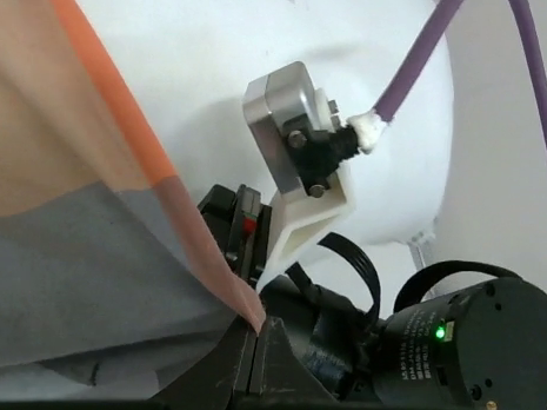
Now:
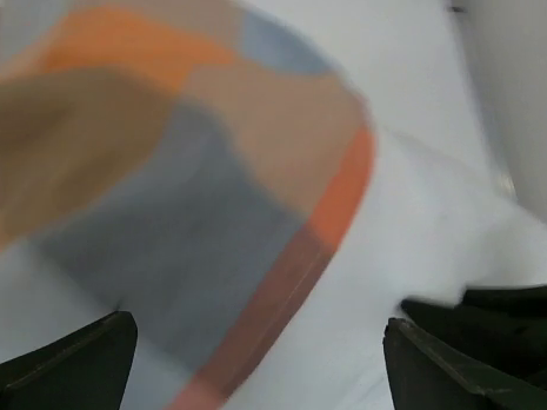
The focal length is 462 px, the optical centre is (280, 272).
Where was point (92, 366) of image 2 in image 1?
on the gripper
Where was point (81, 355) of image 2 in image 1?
on the gripper
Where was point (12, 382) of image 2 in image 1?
on the gripper
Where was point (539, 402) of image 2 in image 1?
on the gripper
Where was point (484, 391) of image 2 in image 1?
on the gripper
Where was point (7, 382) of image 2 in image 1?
on the gripper
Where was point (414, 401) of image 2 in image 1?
on the gripper
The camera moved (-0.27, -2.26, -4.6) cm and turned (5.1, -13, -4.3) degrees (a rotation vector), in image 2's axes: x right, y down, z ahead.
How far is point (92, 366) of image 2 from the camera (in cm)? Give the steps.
Same point in image 1: it moves with the camera, so can't triangulate
Depth by eye ≈ 11.7 cm
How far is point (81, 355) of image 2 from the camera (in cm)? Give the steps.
Same point in image 1: it moves with the camera, so can't triangulate
Depth by eye ≈ 11.1 cm
